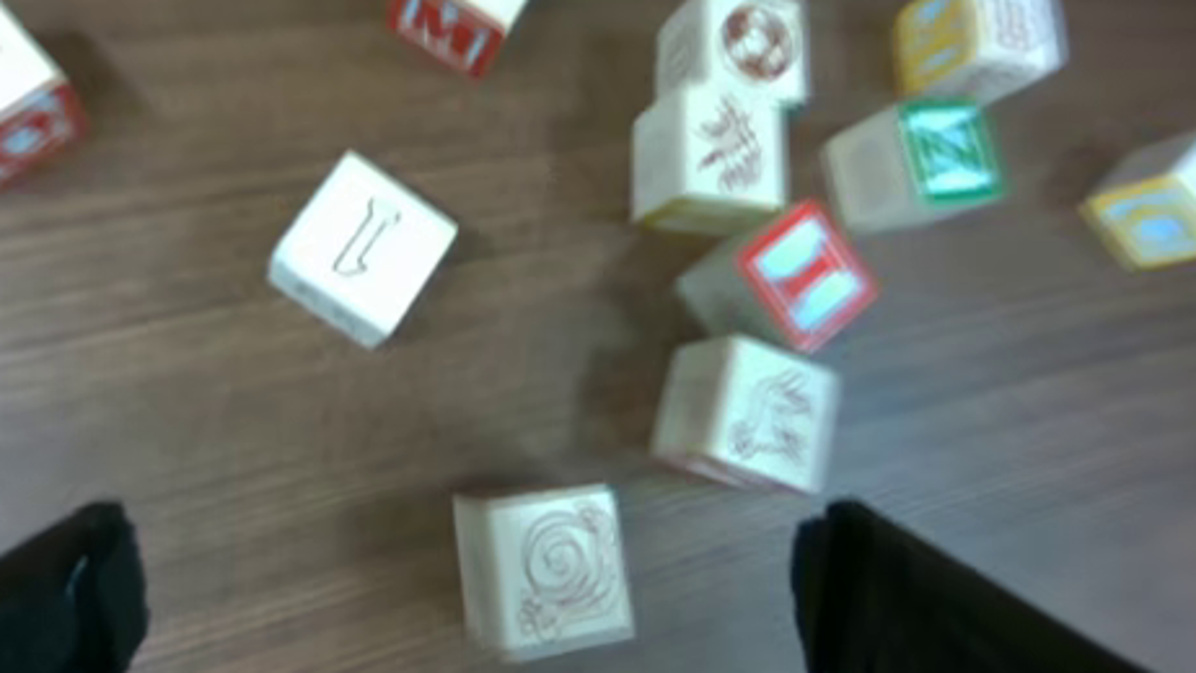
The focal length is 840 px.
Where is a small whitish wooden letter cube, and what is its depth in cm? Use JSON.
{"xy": [539, 542], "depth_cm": 18.2}
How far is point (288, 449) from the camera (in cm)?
20.3
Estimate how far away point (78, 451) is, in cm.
19.1
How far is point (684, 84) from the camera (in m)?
0.236
